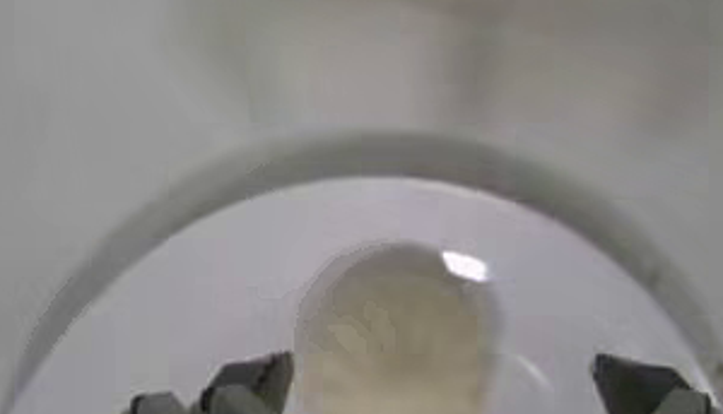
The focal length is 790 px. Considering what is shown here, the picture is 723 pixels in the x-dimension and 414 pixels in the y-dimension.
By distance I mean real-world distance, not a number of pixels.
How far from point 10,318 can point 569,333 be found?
238mm

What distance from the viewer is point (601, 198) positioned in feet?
1.183

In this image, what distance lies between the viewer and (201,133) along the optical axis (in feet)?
1.161

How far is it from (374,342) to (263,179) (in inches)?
3.42

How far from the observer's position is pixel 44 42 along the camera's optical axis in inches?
13.96

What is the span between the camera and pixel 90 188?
349 mm

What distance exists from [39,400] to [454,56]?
0.748 feet

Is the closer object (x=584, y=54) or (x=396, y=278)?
(x=396, y=278)

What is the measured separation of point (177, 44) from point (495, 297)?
18.0 cm

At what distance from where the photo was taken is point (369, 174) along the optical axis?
0.355m

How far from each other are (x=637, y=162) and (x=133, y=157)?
0.229 m

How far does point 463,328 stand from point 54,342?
17.4cm

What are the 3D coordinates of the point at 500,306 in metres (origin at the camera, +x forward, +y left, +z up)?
(0.339, -0.060, -0.043)

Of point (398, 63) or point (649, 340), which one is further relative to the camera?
point (398, 63)

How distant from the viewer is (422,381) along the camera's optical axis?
341mm

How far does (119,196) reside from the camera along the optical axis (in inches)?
13.77

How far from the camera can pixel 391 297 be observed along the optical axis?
33.7cm

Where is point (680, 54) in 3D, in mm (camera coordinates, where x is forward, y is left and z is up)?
(367, -153, 73)

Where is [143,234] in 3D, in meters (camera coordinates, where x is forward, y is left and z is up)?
(0.349, 0.094, -0.012)

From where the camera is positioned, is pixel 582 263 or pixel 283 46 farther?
pixel 283 46

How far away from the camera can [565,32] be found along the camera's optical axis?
1.198 feet
